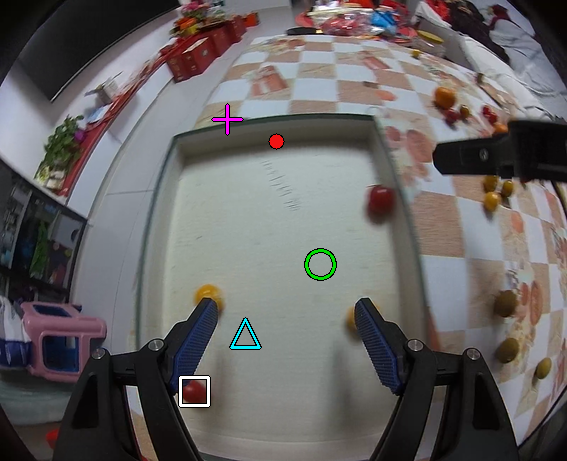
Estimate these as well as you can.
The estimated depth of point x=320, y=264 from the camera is 167 mm.
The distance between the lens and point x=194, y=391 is 126 mm.
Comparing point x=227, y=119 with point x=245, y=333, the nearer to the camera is point x=245, y=333.
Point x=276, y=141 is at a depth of 211 mm.
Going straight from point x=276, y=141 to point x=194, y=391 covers 241 mm.
